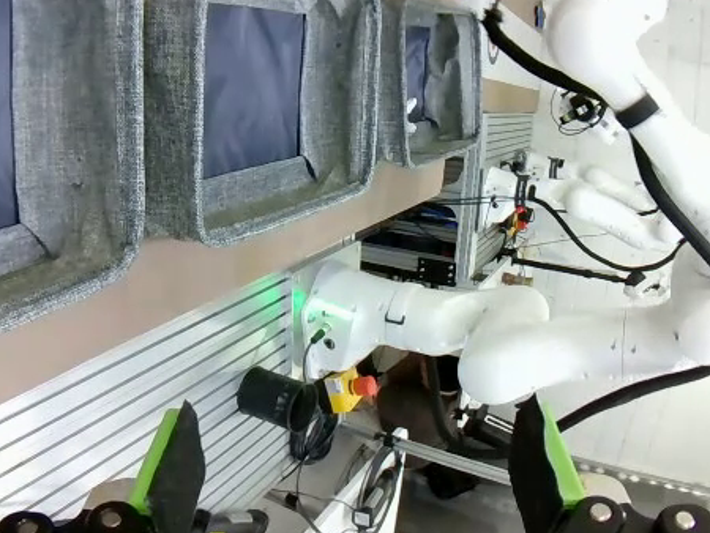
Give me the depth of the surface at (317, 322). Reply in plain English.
The depth is 97 cm.
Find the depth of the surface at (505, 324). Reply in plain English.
I'd estimate 82 cm.
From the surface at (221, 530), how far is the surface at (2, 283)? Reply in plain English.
It's about 66 cm.
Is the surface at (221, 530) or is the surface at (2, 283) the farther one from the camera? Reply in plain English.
The surface at (221, 530) is more distant.
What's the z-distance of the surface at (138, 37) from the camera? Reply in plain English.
Its depth is about 29 cm.
